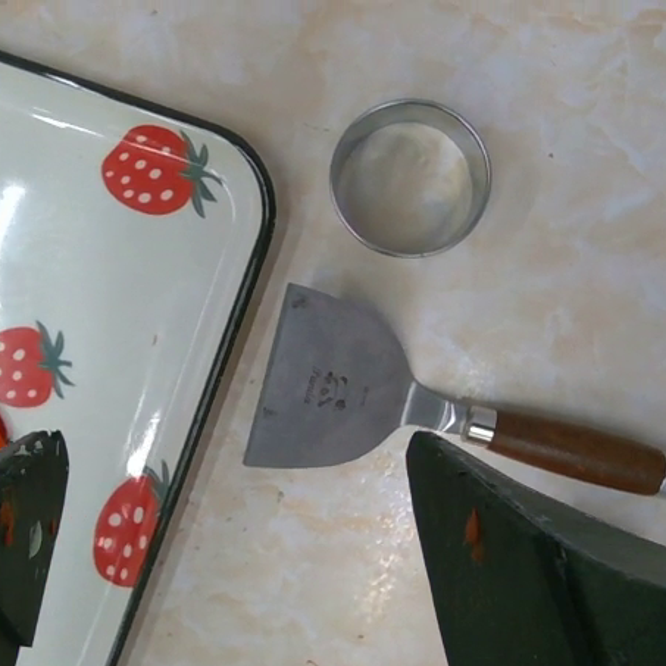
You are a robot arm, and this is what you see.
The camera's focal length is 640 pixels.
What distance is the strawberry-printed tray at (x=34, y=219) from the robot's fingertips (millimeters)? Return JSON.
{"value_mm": 251}

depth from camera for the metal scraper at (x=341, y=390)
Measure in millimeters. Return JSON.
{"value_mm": 315}

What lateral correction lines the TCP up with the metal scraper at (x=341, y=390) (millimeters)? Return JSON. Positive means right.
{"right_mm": 50}

